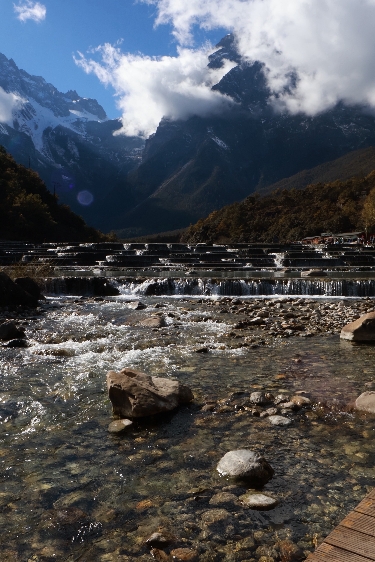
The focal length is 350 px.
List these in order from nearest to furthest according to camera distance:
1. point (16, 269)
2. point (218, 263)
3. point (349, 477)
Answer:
point (349, 477)
point (16, 269)
point (218, 263)

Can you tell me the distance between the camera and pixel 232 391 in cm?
578

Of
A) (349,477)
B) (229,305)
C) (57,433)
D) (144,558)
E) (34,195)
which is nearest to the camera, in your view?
(144,558)

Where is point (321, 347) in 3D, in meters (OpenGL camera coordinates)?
(3.25, -1.62, -8.49)

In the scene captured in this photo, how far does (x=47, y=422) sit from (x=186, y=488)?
2396mm

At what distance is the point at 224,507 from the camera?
308cm

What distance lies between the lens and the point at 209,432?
175 inches

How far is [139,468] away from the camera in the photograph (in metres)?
3.71

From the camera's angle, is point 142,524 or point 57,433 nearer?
point 142,524

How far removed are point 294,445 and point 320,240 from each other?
2837 inches

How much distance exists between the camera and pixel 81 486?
11.2ft

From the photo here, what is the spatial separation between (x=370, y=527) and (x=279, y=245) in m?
53.3

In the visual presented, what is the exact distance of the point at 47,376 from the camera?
261 inches

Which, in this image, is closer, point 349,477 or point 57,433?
point 349,477

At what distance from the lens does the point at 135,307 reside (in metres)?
15.0

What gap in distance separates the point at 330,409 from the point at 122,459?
3.01 metres

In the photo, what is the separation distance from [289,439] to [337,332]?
6.45 m

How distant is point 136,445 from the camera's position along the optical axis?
4170 millimetres

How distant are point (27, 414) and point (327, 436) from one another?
4122 mm

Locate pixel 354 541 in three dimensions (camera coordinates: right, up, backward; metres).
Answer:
(0.99, -1.55, -2.07)

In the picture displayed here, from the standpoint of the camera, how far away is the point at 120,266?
27.6 m

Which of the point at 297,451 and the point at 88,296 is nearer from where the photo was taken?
the point at 297,451

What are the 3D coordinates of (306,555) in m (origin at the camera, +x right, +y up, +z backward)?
(0.87, -2.01, -2.55)
